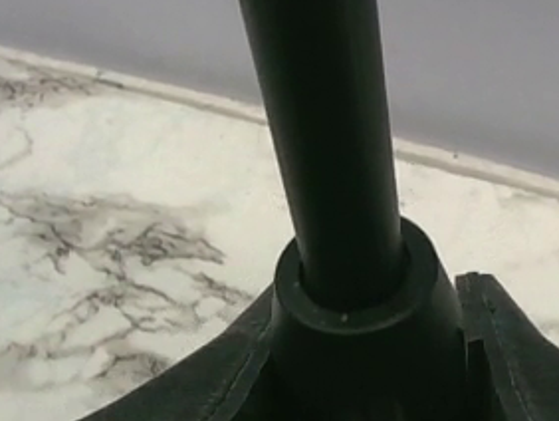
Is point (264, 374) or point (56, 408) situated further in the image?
point (56, 408)

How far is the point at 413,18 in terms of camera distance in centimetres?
28.3

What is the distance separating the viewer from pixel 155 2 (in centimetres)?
35.9

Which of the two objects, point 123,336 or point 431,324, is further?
point 123,336

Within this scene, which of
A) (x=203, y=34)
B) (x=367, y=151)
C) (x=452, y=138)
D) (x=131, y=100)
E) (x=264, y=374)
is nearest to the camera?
(x=367, y=151)

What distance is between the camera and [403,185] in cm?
30.8

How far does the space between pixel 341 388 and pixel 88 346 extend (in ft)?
0.679

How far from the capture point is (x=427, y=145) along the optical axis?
32.2cm

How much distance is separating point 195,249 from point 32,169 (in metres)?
0.100

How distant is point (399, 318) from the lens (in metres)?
0.090

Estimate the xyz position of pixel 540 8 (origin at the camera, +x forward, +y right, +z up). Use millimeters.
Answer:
(249, 87, 68)

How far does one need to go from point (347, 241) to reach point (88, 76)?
34.6 centimetres

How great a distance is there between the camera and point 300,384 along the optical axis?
4.00 inches

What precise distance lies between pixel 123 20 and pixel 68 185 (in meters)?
0.085

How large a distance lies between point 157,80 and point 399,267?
31.8 cm

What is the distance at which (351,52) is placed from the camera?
0.069 metres

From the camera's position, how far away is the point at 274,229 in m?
0.307

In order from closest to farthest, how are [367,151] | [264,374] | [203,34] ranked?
[367,151] < [264,374] < [203,34]

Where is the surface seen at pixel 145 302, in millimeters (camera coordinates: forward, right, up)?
(296, -47, -33)

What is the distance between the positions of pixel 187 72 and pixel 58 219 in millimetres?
93

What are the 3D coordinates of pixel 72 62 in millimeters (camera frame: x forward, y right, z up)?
(421, -104, 76)

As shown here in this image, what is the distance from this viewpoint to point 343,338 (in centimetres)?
9.2
